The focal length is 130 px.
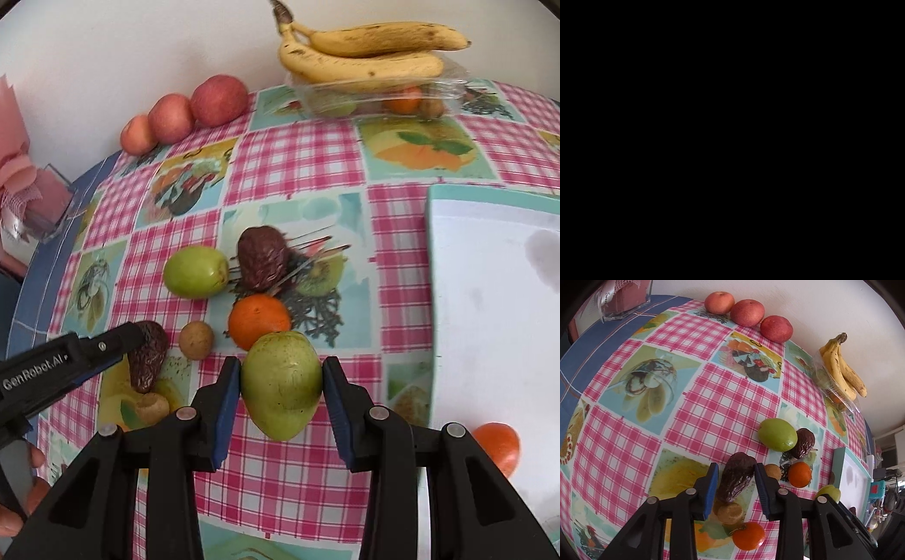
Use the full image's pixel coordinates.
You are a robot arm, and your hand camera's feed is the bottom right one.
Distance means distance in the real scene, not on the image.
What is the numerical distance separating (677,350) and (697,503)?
0.20 m

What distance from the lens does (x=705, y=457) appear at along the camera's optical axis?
0.452 ft

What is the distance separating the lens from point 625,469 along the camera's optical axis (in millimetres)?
102

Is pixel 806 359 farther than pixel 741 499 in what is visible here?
Yes

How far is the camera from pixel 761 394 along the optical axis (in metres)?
0.18

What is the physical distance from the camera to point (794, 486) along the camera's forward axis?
151 millimetres

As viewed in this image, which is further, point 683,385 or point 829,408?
point 829,408

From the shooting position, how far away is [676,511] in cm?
5.7

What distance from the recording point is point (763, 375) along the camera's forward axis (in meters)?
0.20

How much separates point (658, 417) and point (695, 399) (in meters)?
0.05

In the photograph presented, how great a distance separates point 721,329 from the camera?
0.20 meters

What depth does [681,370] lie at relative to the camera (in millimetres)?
152

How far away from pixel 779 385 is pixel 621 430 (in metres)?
0.24

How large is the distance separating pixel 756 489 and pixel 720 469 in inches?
1.99

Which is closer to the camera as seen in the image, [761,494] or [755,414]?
[761,494]

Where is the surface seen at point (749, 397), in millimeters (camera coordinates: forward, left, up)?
(176, -20, 47)

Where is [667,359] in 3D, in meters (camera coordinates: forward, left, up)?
(0.149, 0.094, 0.101)

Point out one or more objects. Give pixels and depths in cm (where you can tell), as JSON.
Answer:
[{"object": "checked tablecloth", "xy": [715, 413], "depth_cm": 15.4}, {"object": "apples", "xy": [747, 312]}, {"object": "dark wrinkled fruit", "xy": [737, 477], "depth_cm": 11.6}]
